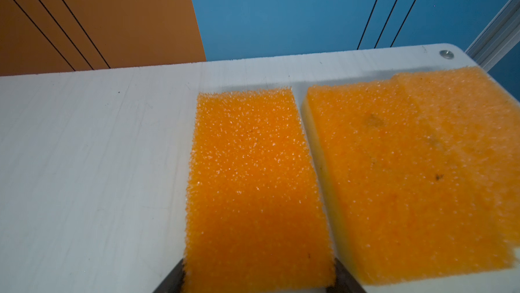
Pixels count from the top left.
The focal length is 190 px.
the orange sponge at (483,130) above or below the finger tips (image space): above
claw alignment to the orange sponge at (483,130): right by 13.6 centimeters, up by 4.8 centimeters
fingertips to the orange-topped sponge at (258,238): left by 0.1 centimeters, up by 1.8 centimeters, forward by 0.1 centimeters
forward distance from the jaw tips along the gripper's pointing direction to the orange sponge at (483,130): 4.9 centimeters
